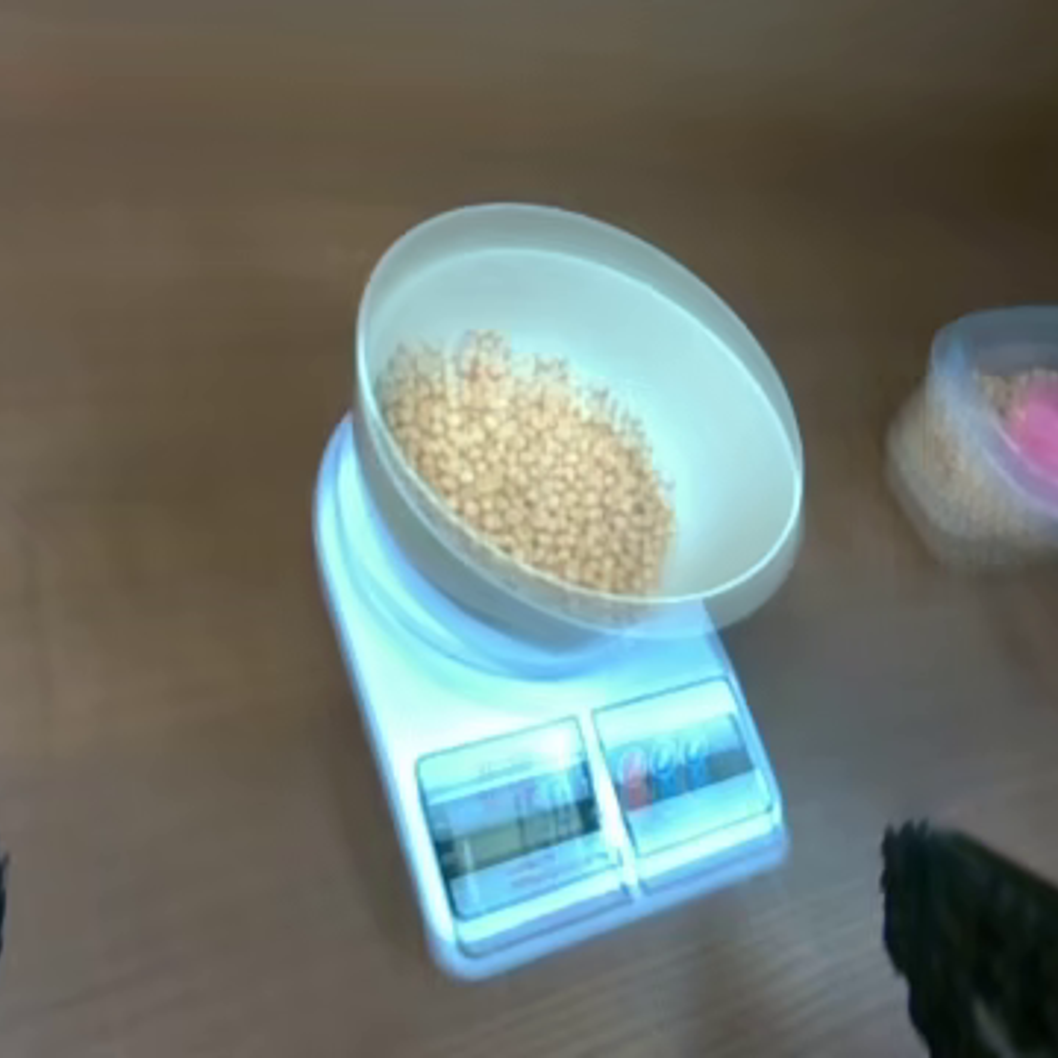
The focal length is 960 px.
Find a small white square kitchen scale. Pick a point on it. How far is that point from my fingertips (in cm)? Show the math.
Where the fingertips would meet: pixel (457, 868), depth ≈ 9.5 cm
Small white square kitchen scale: pixel (577, 783), depth ≈ 34.3 cm
Forward = object depth - fingertip depth = 34.3 - 9.5 = 24.8 cm
Right of the fingertips ≈ 4.0 cm
Down from the fingertips ≈ 5.7 cm
Total distance = √(forward² + right² + down²) = √(24.8² + 4.0² + 5.7²) = 25.8 cm
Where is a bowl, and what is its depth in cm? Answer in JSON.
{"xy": [533, 274], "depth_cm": 37.9}
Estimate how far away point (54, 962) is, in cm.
27.9
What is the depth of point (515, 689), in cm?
34.9
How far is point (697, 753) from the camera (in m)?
0.37
